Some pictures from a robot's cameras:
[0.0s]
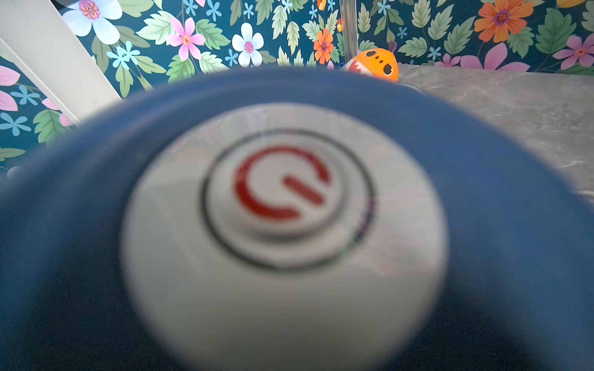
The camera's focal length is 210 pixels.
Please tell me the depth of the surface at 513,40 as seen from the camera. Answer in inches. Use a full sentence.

The camera is separated from the surface at 513,40 by 17.4 inches.

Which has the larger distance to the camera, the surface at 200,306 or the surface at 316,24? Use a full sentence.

Comparing the surface at 316,24 and the surface at 200,306, the more distant object is the surface at 316,24.

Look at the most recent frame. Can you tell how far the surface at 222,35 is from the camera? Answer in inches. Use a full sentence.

The surface at 222,35 lies at roughly 18.1 inches from the camera.

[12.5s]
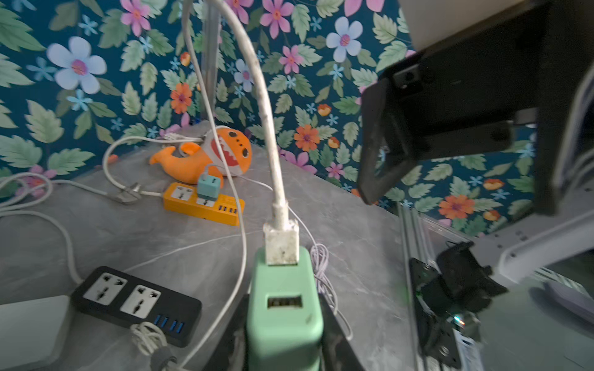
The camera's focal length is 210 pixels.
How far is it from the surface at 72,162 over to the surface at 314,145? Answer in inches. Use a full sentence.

A straight line from the surface at 72,162 to the surface at 314,145 would be 23.7 inches long.

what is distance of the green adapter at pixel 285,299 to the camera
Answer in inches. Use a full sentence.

Seen from the camera, the green adapter at pixel 285,299 lies at a depth of 2.9 inches.

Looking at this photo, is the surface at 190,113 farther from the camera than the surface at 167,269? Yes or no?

yes

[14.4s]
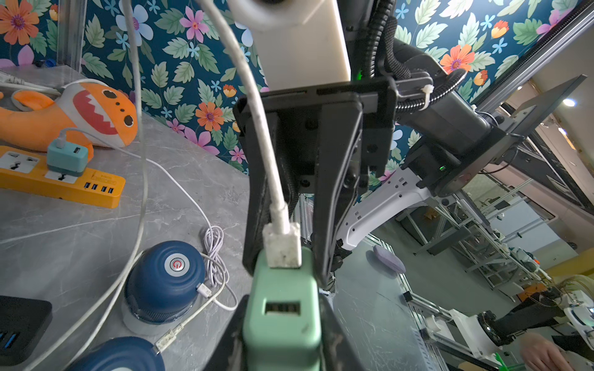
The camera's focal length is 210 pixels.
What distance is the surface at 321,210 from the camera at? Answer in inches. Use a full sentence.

Seen from the camera, the surface at 321,210 lies at a depth of 3.7 inches.

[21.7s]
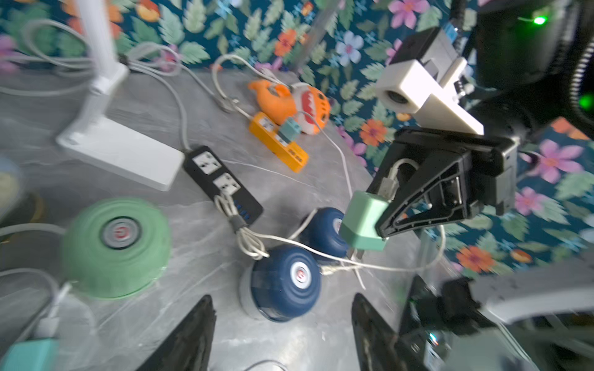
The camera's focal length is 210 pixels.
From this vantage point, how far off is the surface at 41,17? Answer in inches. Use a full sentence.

In camera coordinates, the surface at 41,17 has a depth of 11.4 inches.

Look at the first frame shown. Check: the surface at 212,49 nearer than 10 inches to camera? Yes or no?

no

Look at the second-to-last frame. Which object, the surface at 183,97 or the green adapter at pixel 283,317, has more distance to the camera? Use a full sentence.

Of the two, the surface at 183,97 and the green adapter at pixel 283,317, the farther is the surface at 183,97.

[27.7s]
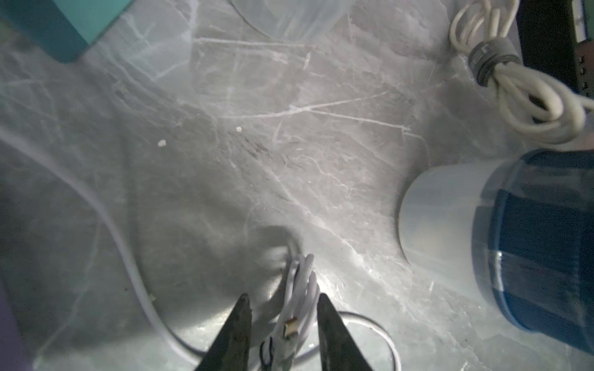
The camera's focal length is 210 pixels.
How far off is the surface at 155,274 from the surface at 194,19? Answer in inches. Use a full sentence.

The straight-line distance between the surface at 194,19 and the surface at 155,274 is 4.9 inches.

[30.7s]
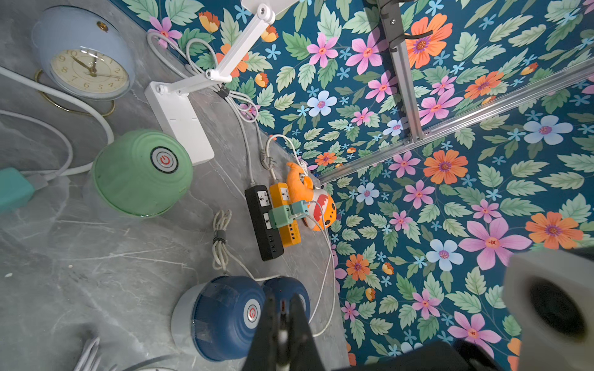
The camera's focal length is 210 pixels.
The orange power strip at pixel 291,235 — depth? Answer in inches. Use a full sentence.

The orange power strip at pixel 291,235 sits 21.0 inches from the camera.

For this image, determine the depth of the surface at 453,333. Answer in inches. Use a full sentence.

The surface at 453,333 is at a depth of 22.7 inches.

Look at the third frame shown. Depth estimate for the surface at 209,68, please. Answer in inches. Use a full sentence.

The surface at 209,68 sits 23.1 inches from the camera.

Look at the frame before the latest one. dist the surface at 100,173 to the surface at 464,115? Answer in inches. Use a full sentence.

Going straight from the surface at 100,173 to the surface at 464,115 covers 10.3 inches.

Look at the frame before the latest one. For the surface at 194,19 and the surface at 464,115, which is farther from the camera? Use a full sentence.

Of the surface at 194,19 and the surface at 464,115, the one farther from the camera is the surface at 464,115.

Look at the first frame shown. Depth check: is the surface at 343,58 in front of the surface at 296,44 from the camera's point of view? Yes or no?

no

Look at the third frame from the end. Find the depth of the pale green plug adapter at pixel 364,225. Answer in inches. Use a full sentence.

In camera coordinates, the pale green plug adapter at pixel 364,225 has a depth of 6.7 inches.

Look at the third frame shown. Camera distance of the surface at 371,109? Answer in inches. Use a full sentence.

Seen from the camera, the surface at 371,109 lies at a depth of 4.5 inches.

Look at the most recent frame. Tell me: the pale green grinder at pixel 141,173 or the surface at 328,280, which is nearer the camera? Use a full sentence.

Between the pale green grinder at pixel 141,173 and the surface at 328,280, the one closer to the camera is the pale green grinder at pixel 141,173.

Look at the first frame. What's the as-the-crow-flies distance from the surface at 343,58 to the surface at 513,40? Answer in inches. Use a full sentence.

The distance separating the surface at 343,58 and the surface at 513,40 is roughly 15.7 inches.

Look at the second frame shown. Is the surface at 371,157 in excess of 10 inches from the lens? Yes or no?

no

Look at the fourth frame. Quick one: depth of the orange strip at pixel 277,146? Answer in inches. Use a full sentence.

The z-distance from the camera to the orange strip at pixel 277,146 is 19.5 inches.

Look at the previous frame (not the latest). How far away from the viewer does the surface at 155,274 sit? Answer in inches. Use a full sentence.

The camera sees the surface at 155,274 at a depth of 4.1 inches.

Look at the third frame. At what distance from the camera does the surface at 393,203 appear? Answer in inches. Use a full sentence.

The surface at 393,203 lies at roughly 15.4 inches from the camera.

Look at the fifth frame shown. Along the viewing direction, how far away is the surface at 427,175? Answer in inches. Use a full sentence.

The depth of the surface at 427,175 is 5.8 inches.

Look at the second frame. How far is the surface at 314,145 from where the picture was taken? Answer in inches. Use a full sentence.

From the lens, the surface at 314,145 is about 27.6 inches away.

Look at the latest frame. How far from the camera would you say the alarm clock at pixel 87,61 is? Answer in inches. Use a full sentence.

Along the camera's viewing axis, the alarm clock at pixel 87,61 is 9.1 inches out.

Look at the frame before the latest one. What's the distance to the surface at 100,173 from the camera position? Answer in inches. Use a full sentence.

Relative to the camera, the surface at 100,173 sits at a depth of 3.8 inches.

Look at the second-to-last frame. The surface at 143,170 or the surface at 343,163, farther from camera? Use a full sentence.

When the surface at 143,170 and the surface at 343,163 are compared by camera distance, the farther is the surface at 343,163.

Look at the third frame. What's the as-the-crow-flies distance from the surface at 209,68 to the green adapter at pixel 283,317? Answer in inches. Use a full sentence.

The surface at 209,68 and the green adapter at pixel 283,317 are 26.2 inches apart.

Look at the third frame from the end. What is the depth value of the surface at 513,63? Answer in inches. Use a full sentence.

The surface at 513,63 has a depth from the camera of 6.6 inches.

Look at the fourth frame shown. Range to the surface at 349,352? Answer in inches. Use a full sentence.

The distance between the lens and the surface at 349,352 is 14.5 inches.

